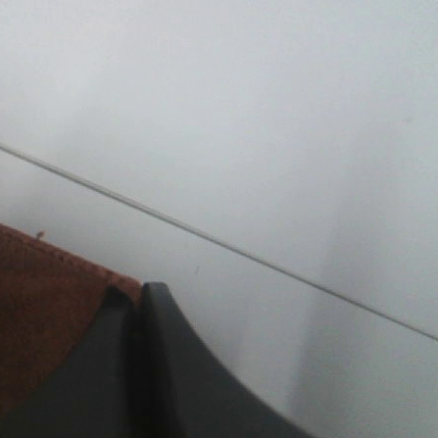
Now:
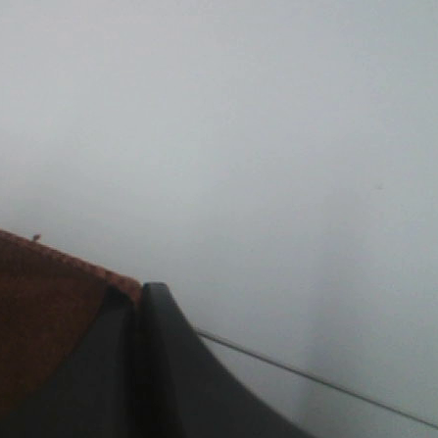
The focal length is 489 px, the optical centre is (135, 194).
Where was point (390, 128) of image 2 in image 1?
[432, 63]
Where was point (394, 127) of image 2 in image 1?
[436, 62]
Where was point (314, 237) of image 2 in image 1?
[341, 167]
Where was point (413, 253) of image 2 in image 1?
[435, 185]
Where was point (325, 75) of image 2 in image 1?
[373, 5]
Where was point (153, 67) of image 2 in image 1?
out of view
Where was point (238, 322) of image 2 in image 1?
[262, 239]
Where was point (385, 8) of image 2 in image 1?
out of view
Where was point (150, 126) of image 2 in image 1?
[193, 55]
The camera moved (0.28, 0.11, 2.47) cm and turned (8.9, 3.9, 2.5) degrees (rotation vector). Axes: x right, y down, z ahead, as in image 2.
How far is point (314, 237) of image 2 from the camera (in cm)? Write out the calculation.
Match in image 1: (341, 167)
Lens distortion: small
Without the rotation = (341, 167) rotated by (-8.9, -3.9, -2.5) degrees = (303, 235)
Disparity in x = 303 − 314 = -11 px
Pixels from centre = 303 − 135 = 168 px
Depth = (focal length × move right − pixels from centre × move ahead) / disparity = (489 × 0.28 − 168 × 2.47) / (-11) = (136.92 − 414.96) / (-11) = -278.04 / (-11) = 25.3 cm
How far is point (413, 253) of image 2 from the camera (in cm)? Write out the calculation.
Match in image 1: (435, 185)
Lens distortion: small
Without the rotation = (435, 185) rotated by (-8.9, -3.9, -2.5) degrees = (394, 248)
Disparity in x = 394 − 413 = -19 px
Pixels from centre = 394 − 135 = 259 px
Depth = (focal length × move right − pixels from centre × move ahead) / disparity = (489 × 0.28 − 259 × 2.47) / (-19) = (136.92 − 639.73) / (-19) = -502.81 / (-19) = 26.5 cm
